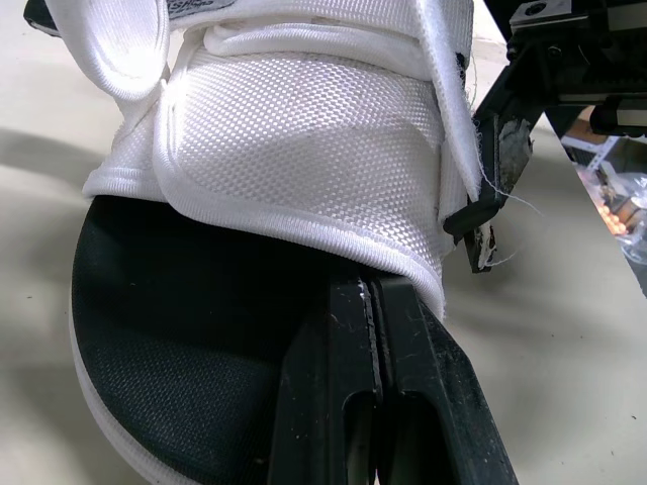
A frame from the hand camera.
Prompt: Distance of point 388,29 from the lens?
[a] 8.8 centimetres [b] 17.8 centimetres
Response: [a]

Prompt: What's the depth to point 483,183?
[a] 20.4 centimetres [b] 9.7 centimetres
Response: [b]

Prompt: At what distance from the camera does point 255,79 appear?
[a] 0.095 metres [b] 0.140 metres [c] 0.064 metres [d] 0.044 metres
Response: [a]

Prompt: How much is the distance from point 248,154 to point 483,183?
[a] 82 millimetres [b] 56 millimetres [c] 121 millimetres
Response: [b]

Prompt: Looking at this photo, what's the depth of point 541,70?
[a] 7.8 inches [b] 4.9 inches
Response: [b]

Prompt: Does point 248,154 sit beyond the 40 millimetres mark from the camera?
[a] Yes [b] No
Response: [a]

